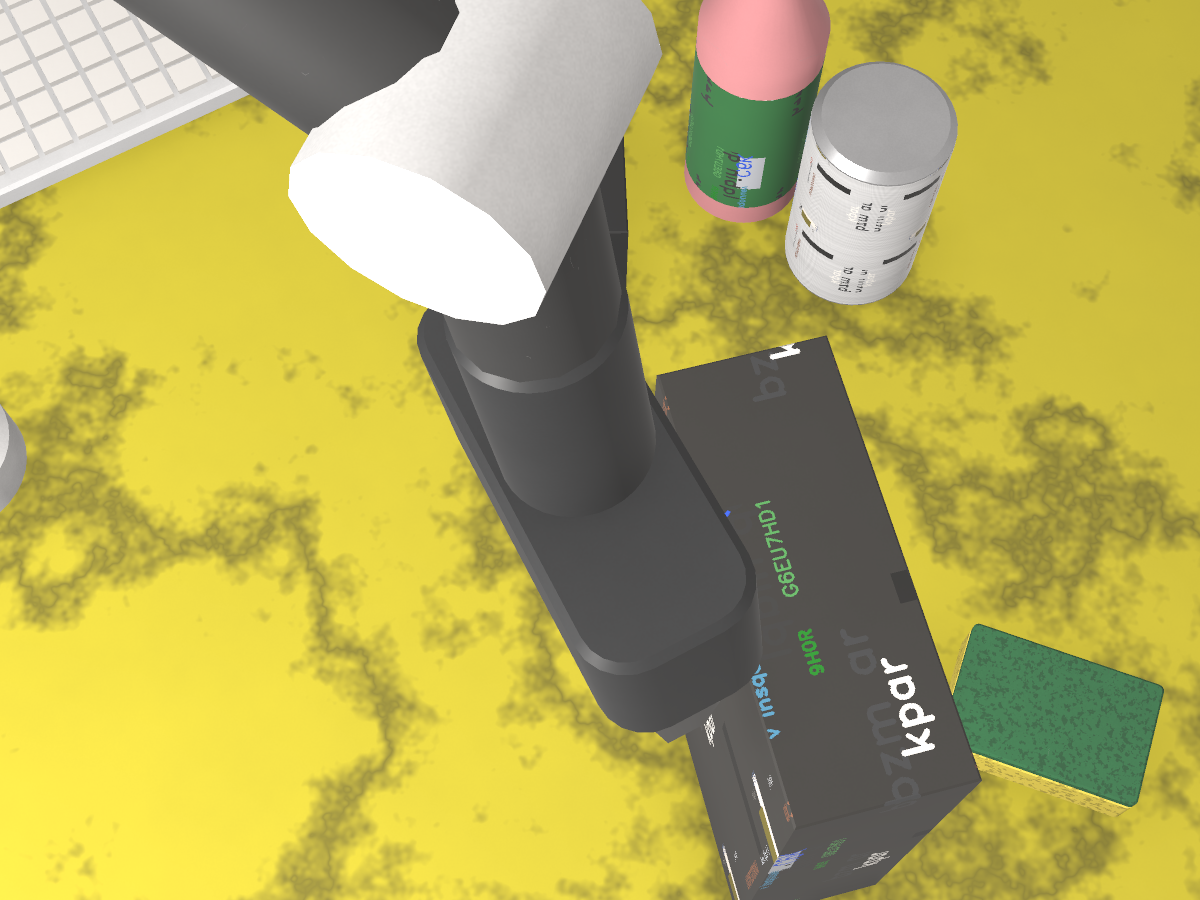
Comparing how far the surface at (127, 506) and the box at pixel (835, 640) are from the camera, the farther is the surface at (127, 506).
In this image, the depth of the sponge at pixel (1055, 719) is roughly 74.6 cm.
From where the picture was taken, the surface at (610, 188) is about 79.3 cm away.
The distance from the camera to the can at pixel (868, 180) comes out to 75.0 cm.
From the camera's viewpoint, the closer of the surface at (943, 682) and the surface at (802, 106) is the surface at (943, 682).
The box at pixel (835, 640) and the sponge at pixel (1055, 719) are 23.0 cm apart.
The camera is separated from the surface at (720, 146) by 82.1 cm.
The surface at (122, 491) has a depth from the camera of 81.8 cm.
